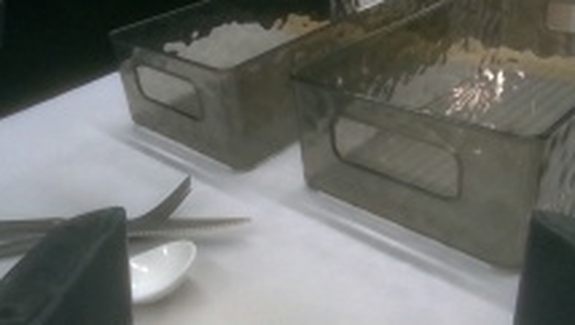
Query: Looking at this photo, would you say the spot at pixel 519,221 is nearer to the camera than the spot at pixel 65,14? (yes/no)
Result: yes
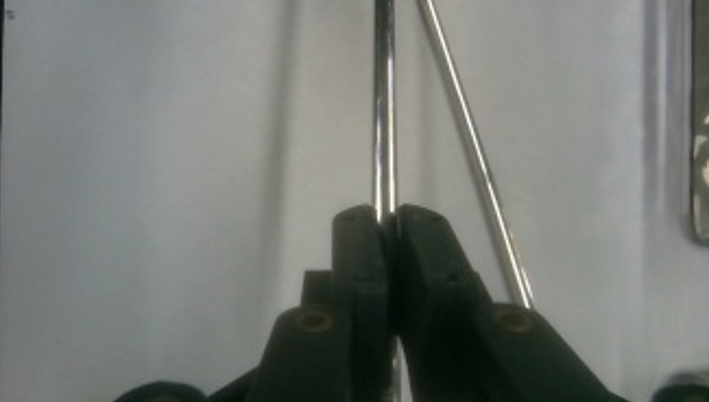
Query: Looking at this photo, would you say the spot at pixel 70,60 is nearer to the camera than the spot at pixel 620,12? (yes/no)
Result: yes
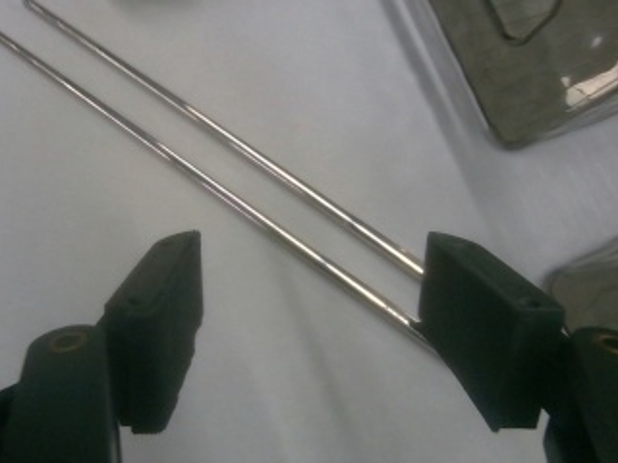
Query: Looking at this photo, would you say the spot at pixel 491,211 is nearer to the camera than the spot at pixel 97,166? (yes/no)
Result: no
